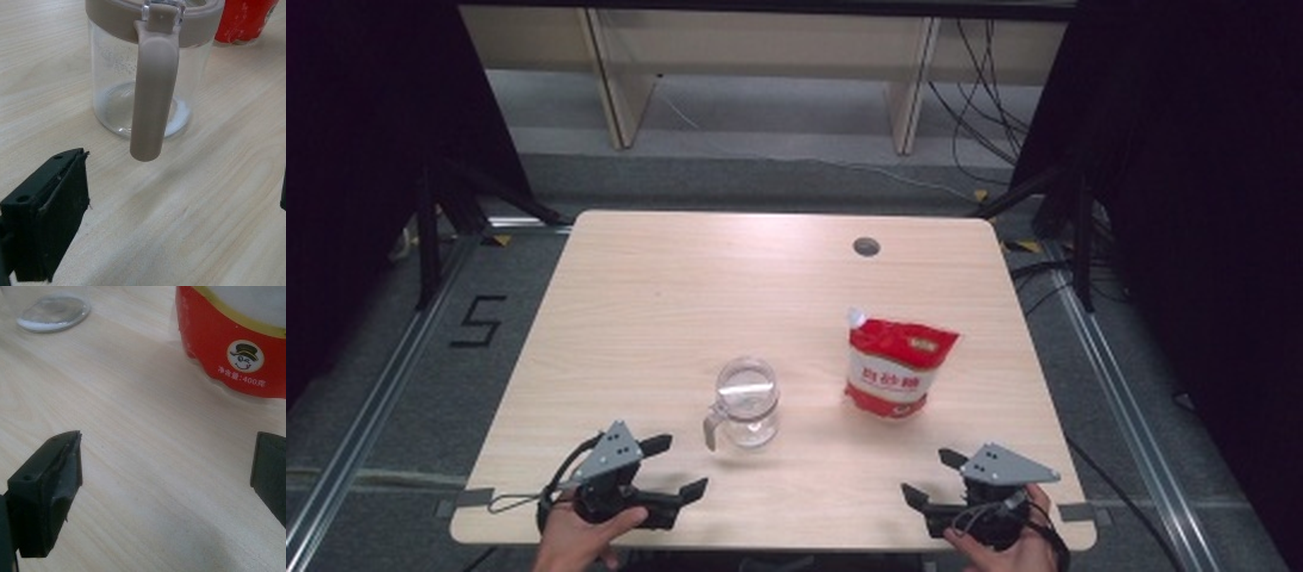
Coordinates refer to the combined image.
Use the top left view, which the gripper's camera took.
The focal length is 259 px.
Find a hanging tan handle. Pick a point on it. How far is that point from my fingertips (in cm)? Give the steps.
Where the fingertips would meet: pixel (189, 157), depth ≈ 11.2 cm
Hanging tan handle: pixel (152, 90), depth ≈ 11.9 cm
Forward = object depth − fingertip depth = 11.9 − 11.2 = 0.7 cm
Right of the fingertips ≈ -1.6 cm
Down from the fingertips ≈ -3.1 cm
Distance = √(forward² + right² + down²) = √(0.7² + (-1.6)² + (-3.1)²) = 3.6 cm
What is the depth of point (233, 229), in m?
0.15
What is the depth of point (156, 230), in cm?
14.3
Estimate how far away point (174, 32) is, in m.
0.12
